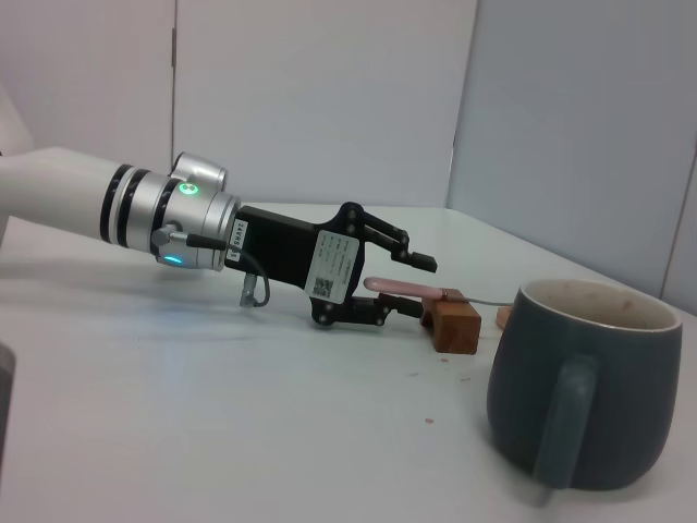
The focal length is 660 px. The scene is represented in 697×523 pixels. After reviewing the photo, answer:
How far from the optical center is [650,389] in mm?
313

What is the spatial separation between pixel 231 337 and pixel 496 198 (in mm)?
555

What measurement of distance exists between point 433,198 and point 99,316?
62.4 centimetres

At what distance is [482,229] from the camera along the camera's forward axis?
2.976ft

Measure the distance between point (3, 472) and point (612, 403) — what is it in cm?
27.7

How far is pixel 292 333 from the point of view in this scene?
479 mm

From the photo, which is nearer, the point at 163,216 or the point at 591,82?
the point at 163,216

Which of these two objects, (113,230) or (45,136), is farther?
(45,136)

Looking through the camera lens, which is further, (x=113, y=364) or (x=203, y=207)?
(x=203, y=207)

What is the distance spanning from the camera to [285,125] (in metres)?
0.881

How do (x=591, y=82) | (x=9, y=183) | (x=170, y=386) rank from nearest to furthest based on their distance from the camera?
(x=170, y=386) < (x=9, y=183) < (x=591, y=82)

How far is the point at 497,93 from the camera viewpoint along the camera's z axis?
90.3 centimetres

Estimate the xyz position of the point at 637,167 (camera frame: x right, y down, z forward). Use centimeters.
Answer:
(30.0, -10.2, 70.9)

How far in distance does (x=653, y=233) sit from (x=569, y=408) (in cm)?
46.7

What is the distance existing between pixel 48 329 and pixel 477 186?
65.5 cm

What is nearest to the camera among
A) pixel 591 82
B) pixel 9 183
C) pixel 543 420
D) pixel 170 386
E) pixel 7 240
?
pixel 543 420

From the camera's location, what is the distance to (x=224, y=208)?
1.519ft

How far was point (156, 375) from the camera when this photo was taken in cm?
39.5

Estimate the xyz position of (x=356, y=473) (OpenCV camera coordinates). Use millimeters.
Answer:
(0, 103, 324)

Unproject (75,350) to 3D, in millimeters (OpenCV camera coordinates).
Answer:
(-175, 55, 415)

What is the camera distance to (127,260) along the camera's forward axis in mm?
594

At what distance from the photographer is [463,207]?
3.228ft

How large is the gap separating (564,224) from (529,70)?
206 mm
